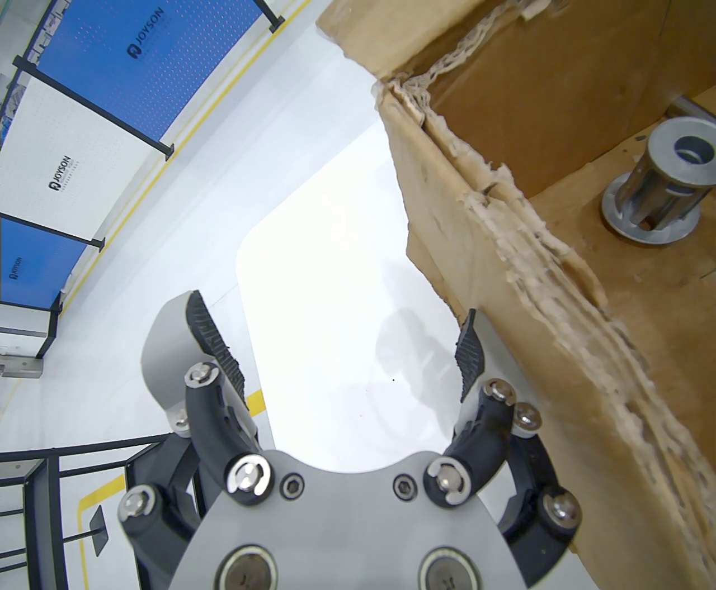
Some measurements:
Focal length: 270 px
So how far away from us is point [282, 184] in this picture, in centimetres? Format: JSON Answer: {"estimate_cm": 146}
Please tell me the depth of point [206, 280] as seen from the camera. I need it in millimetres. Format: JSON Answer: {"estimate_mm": 1620}
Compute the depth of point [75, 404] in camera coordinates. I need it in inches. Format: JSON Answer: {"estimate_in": 90}
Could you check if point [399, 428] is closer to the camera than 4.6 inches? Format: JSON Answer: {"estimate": false}
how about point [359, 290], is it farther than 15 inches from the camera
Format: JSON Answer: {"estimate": false}
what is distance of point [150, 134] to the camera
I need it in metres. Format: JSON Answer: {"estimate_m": 2.21}
